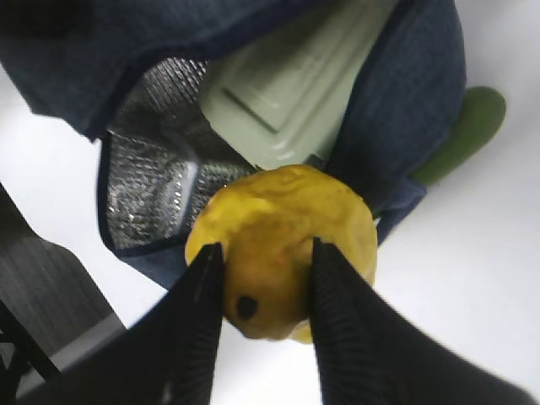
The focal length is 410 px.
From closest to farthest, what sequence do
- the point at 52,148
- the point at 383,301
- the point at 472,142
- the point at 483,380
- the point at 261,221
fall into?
1. the point at 483,380
2. the point at 383,301
3. the point at 261,221
4. the point at 472,142
5. the point at 52,148

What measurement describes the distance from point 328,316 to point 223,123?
0.197 m

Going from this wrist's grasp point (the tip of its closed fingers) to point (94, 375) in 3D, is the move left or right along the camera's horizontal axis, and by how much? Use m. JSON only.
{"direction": "left", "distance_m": 0.025}

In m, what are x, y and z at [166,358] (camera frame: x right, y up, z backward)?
(-0.017, -0.027, -0.067)

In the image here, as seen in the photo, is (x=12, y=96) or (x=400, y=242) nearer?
(x=400, y=242)

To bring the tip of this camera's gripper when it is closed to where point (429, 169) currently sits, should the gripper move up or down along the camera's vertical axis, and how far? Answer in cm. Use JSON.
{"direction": "up", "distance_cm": 3.7}

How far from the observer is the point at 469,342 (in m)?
0.284

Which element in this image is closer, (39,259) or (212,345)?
(212,345)

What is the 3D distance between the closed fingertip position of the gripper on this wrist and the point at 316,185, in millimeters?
41

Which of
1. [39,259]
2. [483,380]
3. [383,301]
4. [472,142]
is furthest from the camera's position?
[39,259]

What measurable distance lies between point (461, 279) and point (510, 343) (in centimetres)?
4.9

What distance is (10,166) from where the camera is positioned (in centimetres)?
45.4

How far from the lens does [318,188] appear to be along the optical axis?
0.481 ft

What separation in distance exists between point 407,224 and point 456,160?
0.063m

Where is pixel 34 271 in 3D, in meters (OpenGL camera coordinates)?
(-0.797, -0.283, -1.400)

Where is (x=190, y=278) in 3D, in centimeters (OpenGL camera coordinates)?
(-1.9, -2.1, -9.5)

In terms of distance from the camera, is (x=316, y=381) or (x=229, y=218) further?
(x=316, y=381)

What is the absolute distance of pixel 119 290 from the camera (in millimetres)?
392

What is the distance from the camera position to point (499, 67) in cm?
28.8

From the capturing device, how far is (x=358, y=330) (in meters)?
0.076

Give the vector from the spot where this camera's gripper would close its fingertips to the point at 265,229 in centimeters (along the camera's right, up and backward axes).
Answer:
(-0.1, 1.3, -0.5)

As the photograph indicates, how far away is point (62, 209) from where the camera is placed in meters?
0.424

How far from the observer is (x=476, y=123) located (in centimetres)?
25.9

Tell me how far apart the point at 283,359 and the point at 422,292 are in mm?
121

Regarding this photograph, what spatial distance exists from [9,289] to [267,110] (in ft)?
5.055

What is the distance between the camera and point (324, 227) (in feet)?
0.444

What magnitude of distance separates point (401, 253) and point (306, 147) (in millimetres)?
119
